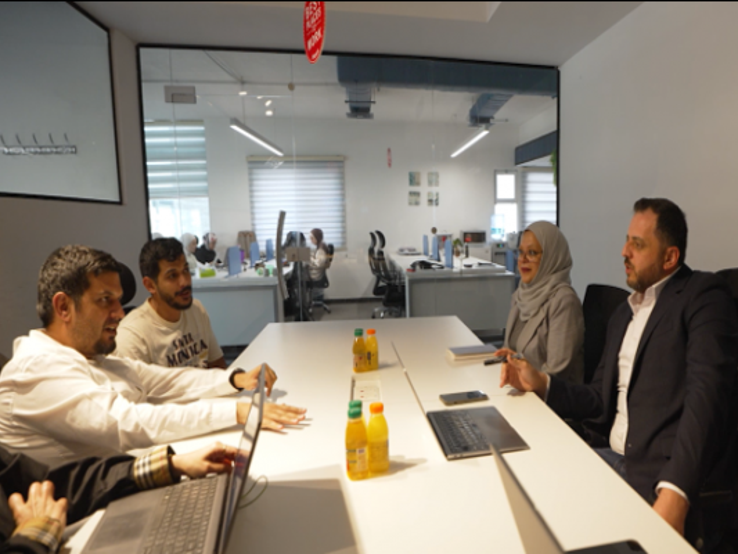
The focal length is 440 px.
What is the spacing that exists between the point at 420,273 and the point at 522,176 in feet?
4.61

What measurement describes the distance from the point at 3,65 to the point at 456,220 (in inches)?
135

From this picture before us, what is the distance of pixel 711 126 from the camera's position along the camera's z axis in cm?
218

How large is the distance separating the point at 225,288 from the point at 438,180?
2.30 metres

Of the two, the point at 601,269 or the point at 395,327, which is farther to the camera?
the point at 601,269

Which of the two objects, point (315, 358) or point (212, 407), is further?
point (315, 358)

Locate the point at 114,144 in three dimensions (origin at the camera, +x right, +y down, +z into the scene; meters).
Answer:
(-1.94, -1.01, 3.40)

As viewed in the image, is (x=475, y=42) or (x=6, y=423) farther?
(x=475, y=42)

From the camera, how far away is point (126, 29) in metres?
3.30

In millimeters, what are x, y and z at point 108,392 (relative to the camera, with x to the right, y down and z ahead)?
(-665, 296, 1143)

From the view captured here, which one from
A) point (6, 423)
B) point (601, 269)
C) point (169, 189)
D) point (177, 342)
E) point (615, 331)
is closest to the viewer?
point (6, 423)

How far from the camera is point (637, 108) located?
2.78m

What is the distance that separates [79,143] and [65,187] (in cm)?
36

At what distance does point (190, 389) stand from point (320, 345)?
2.76 ft

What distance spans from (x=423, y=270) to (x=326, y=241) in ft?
3.26

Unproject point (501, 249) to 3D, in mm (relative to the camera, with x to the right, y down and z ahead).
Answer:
(1352, -274, 4394)

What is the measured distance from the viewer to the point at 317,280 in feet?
14.2

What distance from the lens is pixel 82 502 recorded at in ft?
3.23

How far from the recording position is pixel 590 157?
3.42m

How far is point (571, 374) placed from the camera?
5.98 feet

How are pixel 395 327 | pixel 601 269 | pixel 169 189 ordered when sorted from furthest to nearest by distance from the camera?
pixel 169 189, pixel 601 269, pixel 395 327

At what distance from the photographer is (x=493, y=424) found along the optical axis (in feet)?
4.25

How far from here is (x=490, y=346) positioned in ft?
6.72
